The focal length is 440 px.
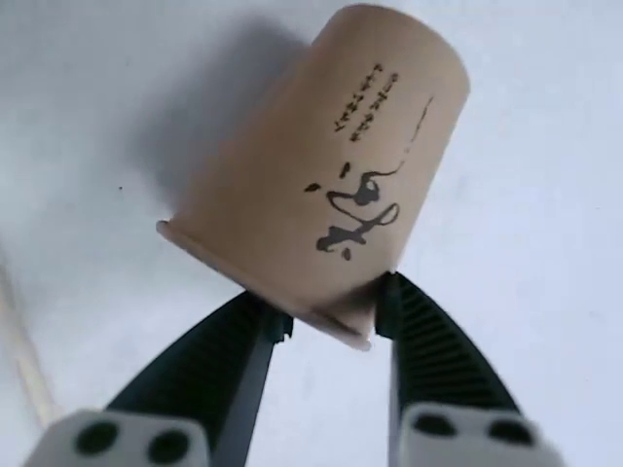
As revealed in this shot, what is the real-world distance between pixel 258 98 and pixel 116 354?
4.41 inches

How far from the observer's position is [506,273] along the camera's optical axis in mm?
244

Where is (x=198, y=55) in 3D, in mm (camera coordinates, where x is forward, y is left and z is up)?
(156, 38, 60)

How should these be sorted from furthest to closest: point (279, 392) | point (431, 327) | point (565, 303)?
point (565, 303), point (279, 392), point (431, 327)

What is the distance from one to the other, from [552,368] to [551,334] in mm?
25

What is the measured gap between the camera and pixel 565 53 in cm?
22.4

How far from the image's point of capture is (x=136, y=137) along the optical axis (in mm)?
155

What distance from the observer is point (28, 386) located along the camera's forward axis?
0.525 ft

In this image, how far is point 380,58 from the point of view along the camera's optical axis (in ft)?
0.441

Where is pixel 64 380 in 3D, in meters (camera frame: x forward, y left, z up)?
(0.165, 0.090, -0.057)

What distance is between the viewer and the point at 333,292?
122 millimetres

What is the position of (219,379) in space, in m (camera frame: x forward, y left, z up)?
(0.093, 0.018, -0.032)

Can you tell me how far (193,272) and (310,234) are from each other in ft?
0.234

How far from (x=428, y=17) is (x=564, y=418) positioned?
0.272 m

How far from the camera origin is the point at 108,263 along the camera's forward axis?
6.35 inches

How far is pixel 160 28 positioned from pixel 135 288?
0.093m

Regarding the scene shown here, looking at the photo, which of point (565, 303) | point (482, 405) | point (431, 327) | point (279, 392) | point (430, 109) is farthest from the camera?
point (565, 303)

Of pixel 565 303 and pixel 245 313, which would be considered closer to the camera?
pixel 245 313

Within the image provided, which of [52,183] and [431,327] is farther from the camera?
[52,183]

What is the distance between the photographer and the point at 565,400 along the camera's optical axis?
29.2cm

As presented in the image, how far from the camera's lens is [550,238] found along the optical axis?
0.251 metres

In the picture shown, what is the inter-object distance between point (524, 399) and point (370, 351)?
4.97 inches

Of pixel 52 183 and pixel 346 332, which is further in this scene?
pixel 52 183
